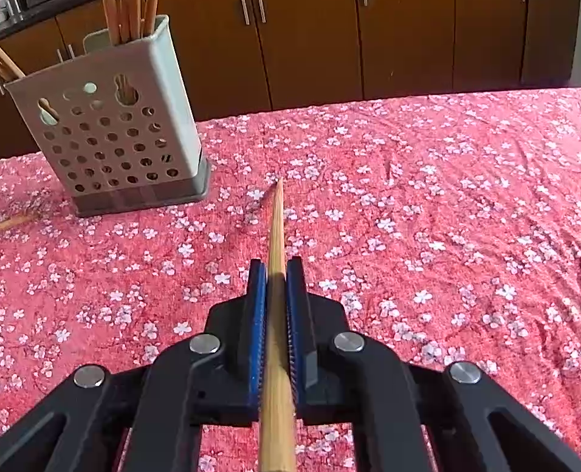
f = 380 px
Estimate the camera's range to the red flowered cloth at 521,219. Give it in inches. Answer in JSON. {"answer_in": 9.8}
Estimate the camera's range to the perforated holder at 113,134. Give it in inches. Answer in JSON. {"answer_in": 10.1}
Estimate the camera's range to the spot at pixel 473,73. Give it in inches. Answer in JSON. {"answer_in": 55.6}
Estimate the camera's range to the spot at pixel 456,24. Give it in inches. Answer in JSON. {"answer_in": 48.9}
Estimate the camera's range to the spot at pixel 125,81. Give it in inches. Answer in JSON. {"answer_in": 9.0}
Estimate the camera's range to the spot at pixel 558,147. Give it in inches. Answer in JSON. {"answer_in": 11.7}
